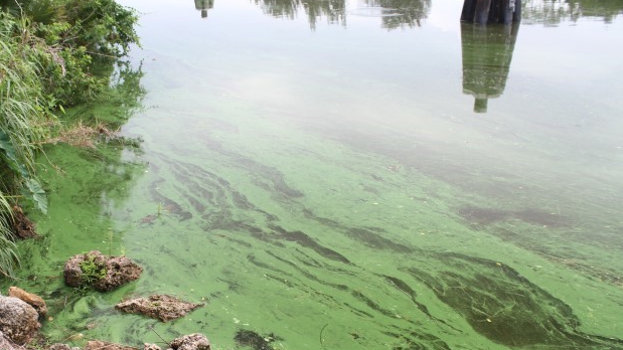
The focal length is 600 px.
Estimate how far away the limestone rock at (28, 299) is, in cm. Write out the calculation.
Edge pixels: (9, 286), (47, 312)
Real size: about 27.4 cm
Size in the image = sqrt((47 - 9)^2 + (312 - 286)^2) = 46 px
Depth = focal length * real size / size in the image = 600 * 27.4 / 46 = 357.4 cm
